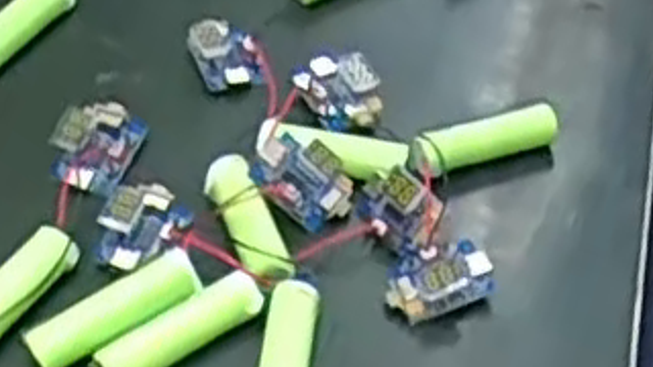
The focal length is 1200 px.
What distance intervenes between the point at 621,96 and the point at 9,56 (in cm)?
21.7

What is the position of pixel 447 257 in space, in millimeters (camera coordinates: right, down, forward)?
(37, 23, 369)

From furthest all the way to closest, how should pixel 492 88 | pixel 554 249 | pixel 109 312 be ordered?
pixel 492 88 > pixel 554 249 > pixel 109 312

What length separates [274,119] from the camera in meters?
0.403

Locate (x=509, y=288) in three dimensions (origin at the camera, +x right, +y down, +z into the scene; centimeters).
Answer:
(5.7, 3.3, 37.4)

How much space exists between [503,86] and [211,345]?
0.152m

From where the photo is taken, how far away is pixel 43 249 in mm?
369

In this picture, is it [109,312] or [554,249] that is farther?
[554,249]

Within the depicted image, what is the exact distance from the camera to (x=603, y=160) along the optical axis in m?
0.406

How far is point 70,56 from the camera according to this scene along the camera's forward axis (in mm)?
445

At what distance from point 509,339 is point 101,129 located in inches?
6.00

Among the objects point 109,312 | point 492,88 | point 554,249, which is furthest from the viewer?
point 492,88

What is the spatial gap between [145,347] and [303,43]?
0.469ft

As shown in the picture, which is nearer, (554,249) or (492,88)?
(554,249)

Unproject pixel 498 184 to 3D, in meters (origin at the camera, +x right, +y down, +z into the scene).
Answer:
(0.058, 0.000, 0.404)

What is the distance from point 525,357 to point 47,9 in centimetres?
21.8

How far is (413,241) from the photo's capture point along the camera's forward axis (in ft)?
1.233

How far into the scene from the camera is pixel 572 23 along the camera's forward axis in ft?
1.517

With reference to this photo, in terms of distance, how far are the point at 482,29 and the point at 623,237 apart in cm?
11.2

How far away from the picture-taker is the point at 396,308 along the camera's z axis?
1.197ft

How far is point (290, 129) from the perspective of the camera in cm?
39.9

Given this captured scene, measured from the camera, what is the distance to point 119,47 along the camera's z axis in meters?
0.455
